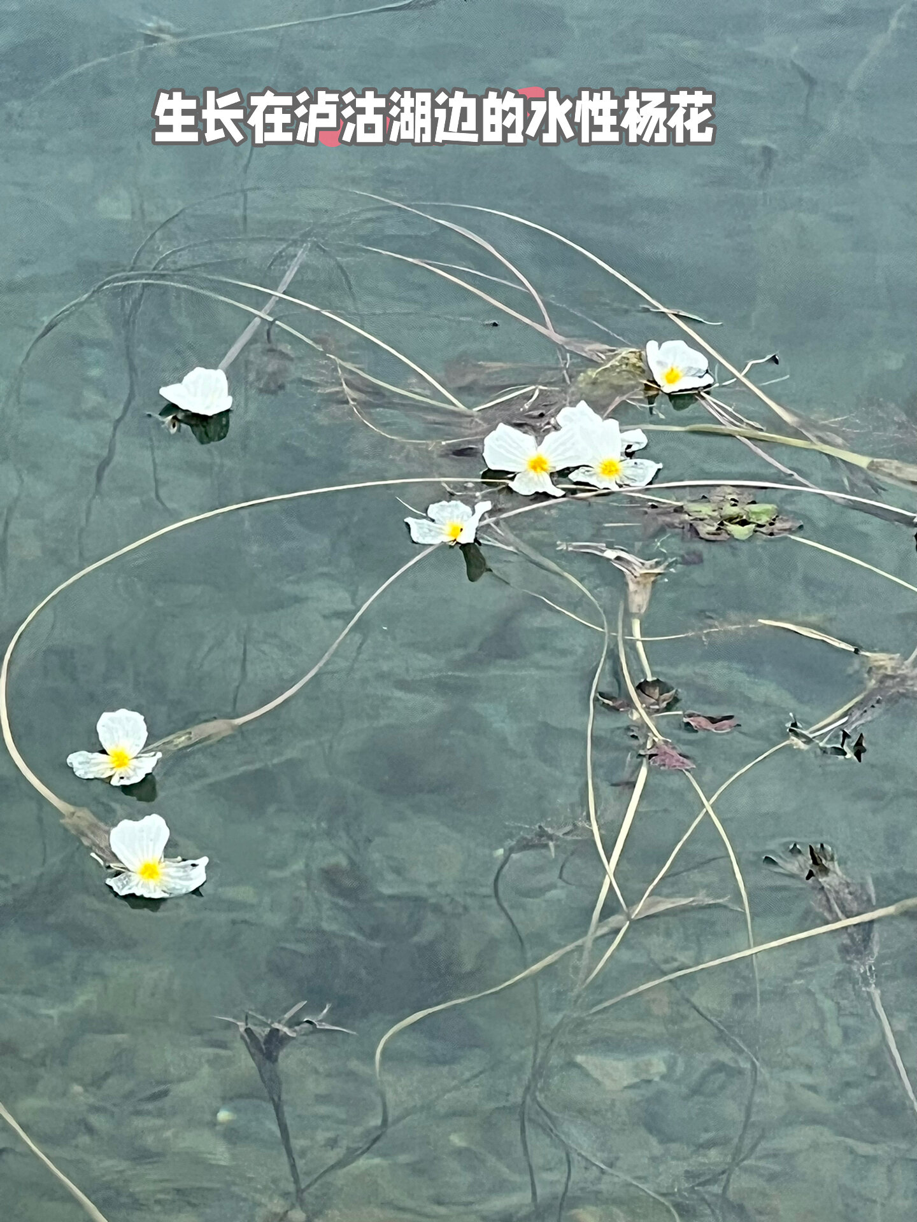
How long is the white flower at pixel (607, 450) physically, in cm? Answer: around 4 cm
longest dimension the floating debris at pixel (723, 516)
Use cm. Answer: around 5 cm
